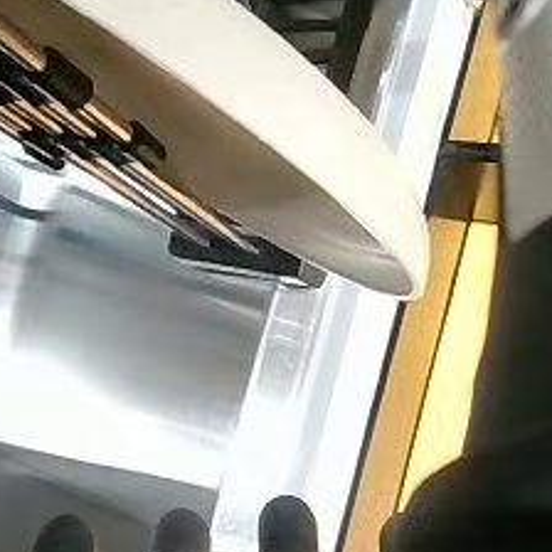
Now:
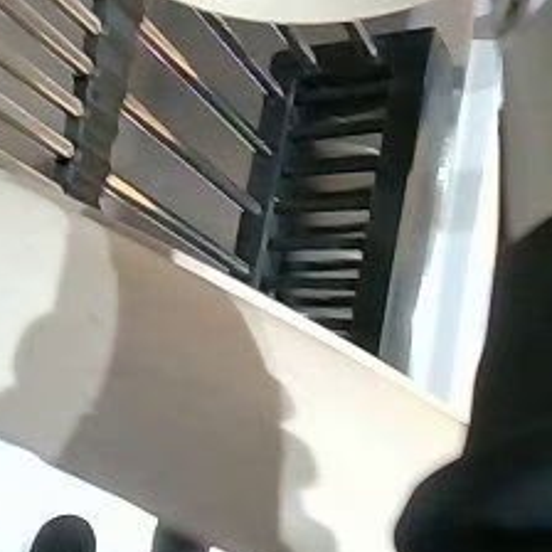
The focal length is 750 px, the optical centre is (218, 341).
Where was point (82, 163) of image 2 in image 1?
out of view
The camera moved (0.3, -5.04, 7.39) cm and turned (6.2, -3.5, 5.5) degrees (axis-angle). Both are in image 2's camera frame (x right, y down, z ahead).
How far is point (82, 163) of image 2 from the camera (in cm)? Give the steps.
In image 1: out of view, so can't triangulate
Depth ≈ 26.8 cm
